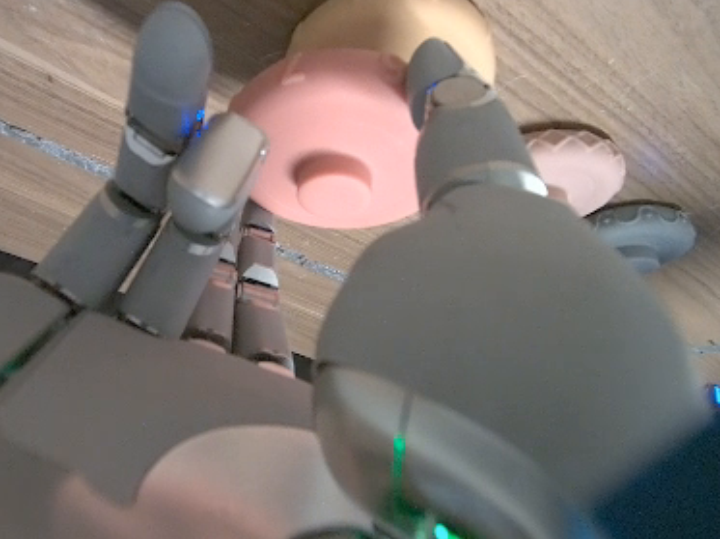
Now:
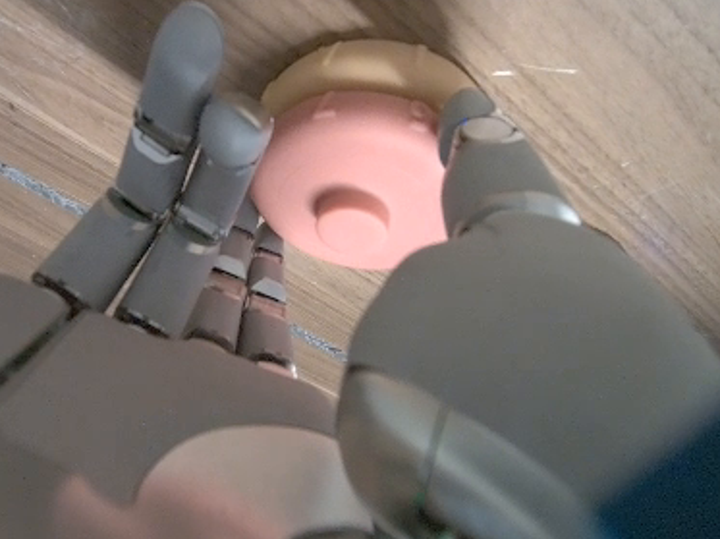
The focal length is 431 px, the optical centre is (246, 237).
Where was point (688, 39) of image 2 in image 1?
out of view
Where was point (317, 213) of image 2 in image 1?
moved
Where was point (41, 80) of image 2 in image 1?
[80, 48]
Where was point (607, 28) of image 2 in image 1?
out of view
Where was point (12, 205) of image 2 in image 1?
[45, 179]
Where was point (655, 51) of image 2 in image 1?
out of view
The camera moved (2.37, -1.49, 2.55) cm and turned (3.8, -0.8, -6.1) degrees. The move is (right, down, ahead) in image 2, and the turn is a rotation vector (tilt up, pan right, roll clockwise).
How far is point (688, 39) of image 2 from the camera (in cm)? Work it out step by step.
Same point in image 1: out of view, so can't triangulate
Estimated depth ≈ 11.9 cm
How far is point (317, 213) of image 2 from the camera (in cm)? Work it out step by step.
Same point in image 1: it moved, so can't triangulate
Estimated depth ≈ 14.8 cm
